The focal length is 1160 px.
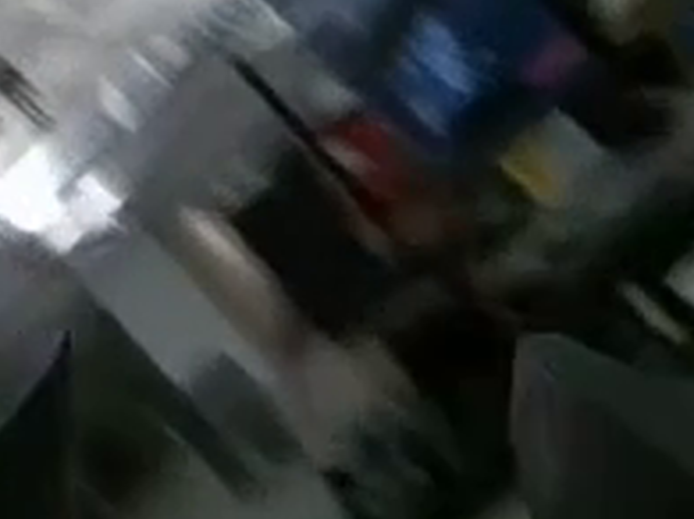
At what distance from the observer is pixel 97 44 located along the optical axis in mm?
4814

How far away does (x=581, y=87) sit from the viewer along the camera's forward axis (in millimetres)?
1133

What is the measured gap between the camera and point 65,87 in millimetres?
4762

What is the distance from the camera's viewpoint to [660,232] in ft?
4.244

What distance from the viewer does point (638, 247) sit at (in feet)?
4.226

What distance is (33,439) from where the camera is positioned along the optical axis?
87 mm

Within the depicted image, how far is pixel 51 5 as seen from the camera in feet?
15.797

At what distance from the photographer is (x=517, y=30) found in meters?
1.124

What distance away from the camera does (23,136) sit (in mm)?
4728
